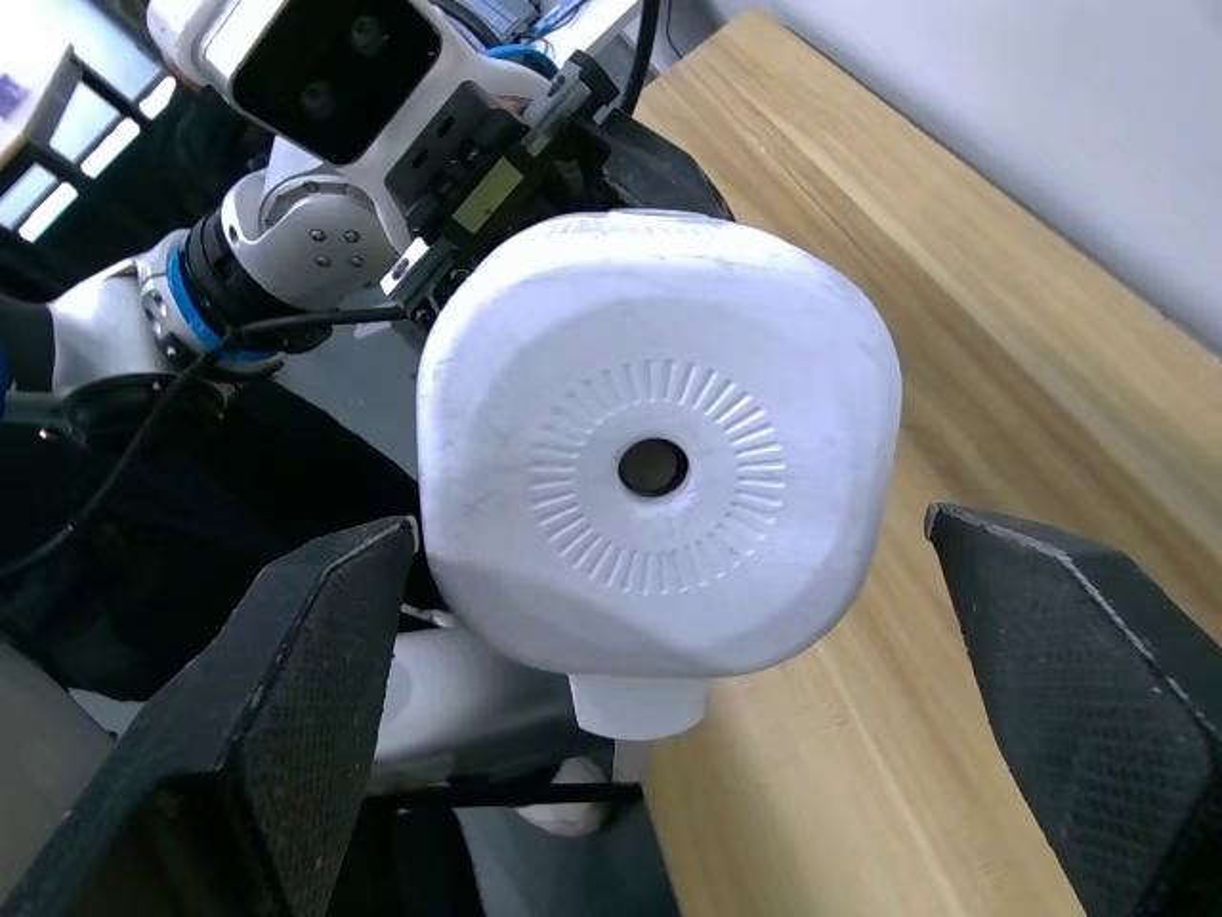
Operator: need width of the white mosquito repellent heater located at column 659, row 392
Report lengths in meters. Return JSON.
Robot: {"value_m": 0.059}
